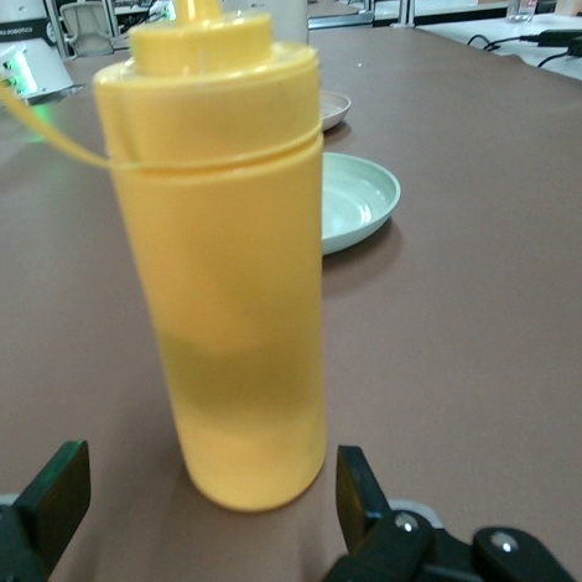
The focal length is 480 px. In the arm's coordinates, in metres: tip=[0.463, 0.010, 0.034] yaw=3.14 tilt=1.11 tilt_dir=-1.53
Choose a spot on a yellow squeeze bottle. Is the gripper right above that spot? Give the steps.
Yellow squeeze bottle: at (211, 112)
Going straight down, the gripper lands at: (232, 530)
Gap right in the picture ≈ 0.014 m, ignoring height (the point only appears left of the landing spot because of the viewpoint)
Gap up in the picture ≈ 0.007 m
Picture right, in the arm's axes = (cos(yaw), sin(yaw)) = (cos(3.14), sin(3.14)) = (-1.000, 0.002)
Picture up, in the arm's axes = (-sin(yaw), cos(yaw)) = (-0.002, -1.000)
Move = gap right × picture right + gap up × picture up = 0.014 × (-1.000, 0.002) + 0.007 × (-0.002, -1.000) = (-0.014, -0.007) m
Goal = tip + move = (0.463, 0.010) + (-0.014, -0.007) = (0.449, 0.003) m
Length of the move = √((-0.014)² + (-0.007)²) = 0.016 m
Lined up (within 0.02 m)? 0.016 < 0.02, so yes
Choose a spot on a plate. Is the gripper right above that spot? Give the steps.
Plate: at (362, 192)
Going straight down, the gripper lands at: (232, 530)
Gap right in the picture ≈ 0.113 m
Gap up in the picture ≈ 0.293 m
Picture right, in the arm's axes = (cos(yaw), sin(yaw)) = (cos(3.14), sin(3.14)) = (-1.000, 0.002)
Picture up, in the arm's axes = (-sin(yaw), cos(yaw)) = (-0.002, -1.000)
Move = gap right × picture right + gap up × picture up = 0.113 × (-1.000, 0.002) + 0.293 × (-0.002, -1.000) = (-0.114, -0.293) m
Goal = tip + move = (0.463, 0.010) + (-0.114, -0.293) = (0.349, -0.283) m
Length of the move = √((-0.114)² + (-0.293)²) = 0.314 m
Lined up (within 0.02 m)? 0.314 ≥ 0.02, so no
